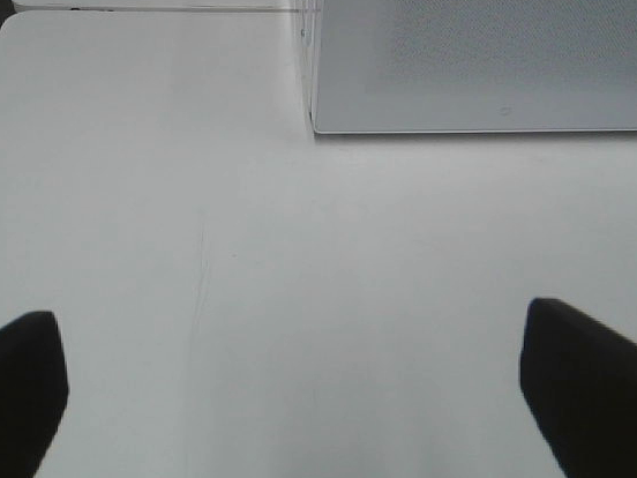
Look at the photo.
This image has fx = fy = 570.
| relative depth the point at (148, 134) wrt the point at (496, 326) | 113 mm |
| the point at (199, 363) depth value | 371 mm |
| closer one (the point at (20, 286), the point at (4, 163)) | the point at (20, 286) |
| Euclidean the point at (148, 134)–the point at (199, 363) | 235 mm |
| greater camera distance (the point at (359, 218), the point at (16, 27)) | the point at (16, 27) |
